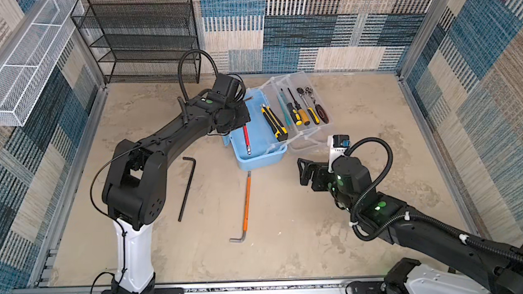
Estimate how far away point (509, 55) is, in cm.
77.2
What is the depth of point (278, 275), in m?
0.79
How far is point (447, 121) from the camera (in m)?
1.03
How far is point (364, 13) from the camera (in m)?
1.08
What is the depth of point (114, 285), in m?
0.64
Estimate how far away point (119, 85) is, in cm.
122.6
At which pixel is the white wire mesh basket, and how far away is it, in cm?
(12, 92), 72.7 cm
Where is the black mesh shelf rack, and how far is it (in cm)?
(134, 35), 112.6 cm
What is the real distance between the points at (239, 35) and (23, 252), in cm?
90.2
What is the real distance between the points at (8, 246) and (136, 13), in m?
0.74
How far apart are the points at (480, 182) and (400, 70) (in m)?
0.51
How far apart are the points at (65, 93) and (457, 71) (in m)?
1.24
